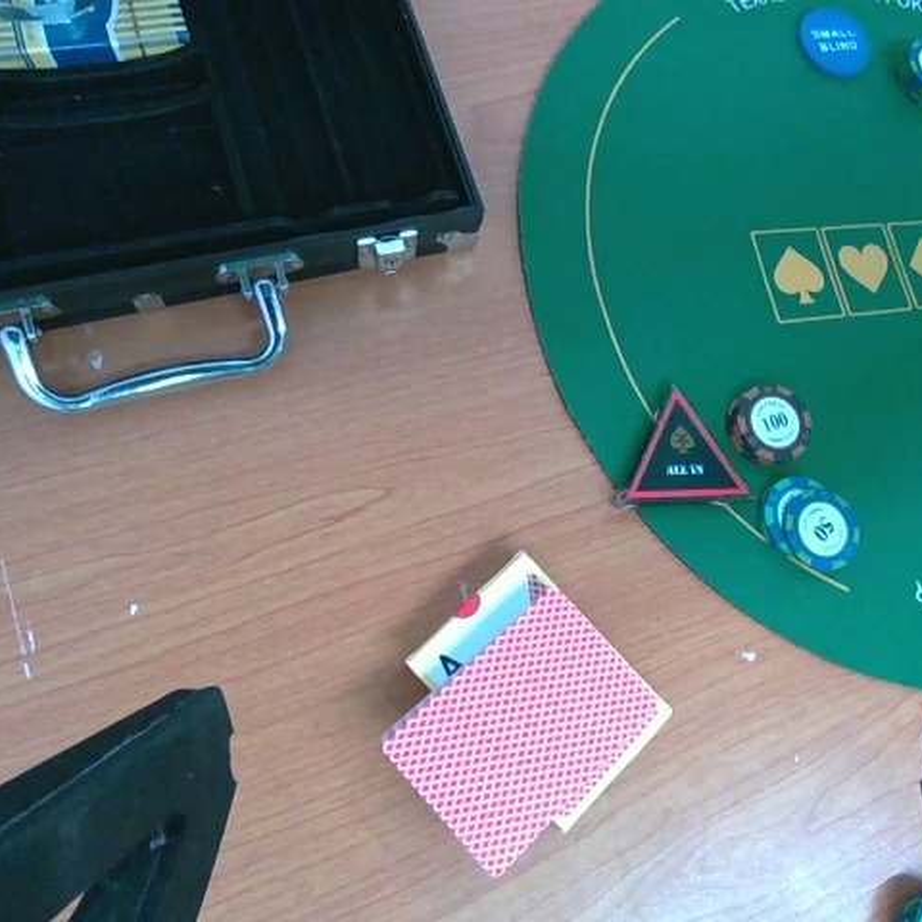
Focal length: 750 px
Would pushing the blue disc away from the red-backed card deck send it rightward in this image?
yes
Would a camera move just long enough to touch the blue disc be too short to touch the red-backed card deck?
no
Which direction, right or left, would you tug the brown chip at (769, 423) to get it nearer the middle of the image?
left
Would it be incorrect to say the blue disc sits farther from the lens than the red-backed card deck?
no
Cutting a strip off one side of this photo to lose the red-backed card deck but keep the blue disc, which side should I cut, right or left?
left
